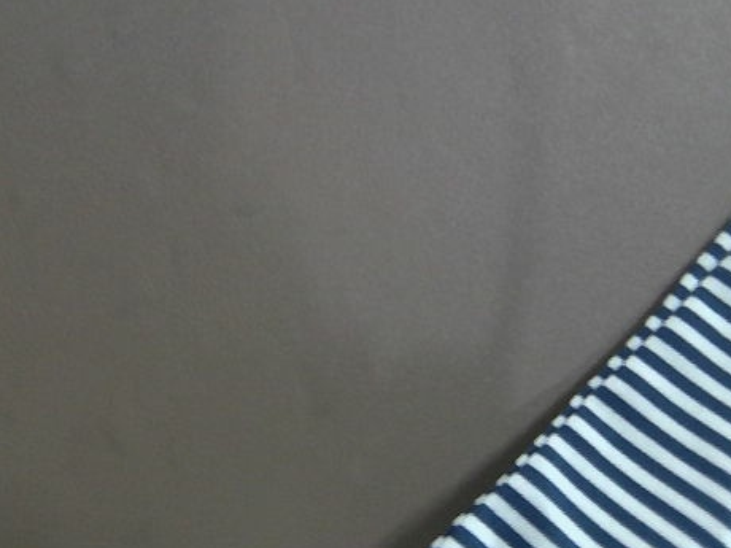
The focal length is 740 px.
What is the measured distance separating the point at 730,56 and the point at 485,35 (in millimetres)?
56

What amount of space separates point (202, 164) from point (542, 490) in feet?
0.331

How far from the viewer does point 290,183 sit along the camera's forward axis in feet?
0.522

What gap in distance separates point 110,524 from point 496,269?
0.100 metres

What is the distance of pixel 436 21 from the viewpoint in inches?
6.36

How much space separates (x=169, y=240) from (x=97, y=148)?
0.080ft

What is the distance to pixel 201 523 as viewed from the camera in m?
0.158

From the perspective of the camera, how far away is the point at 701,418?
6.35 inches

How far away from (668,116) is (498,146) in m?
0.039

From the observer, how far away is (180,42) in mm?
157

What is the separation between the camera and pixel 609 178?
166 mm

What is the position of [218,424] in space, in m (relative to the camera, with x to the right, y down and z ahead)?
(-0.032, 0.033, 0.158)

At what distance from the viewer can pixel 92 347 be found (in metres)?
0.155

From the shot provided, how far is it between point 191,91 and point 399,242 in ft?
0.180

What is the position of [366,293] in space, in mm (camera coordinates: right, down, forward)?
(0, 4, 161)

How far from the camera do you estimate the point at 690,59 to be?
6.58 inches

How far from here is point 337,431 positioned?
16.1 centimetres

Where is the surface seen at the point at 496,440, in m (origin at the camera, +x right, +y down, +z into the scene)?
(0.029, 0.037, 0.164)
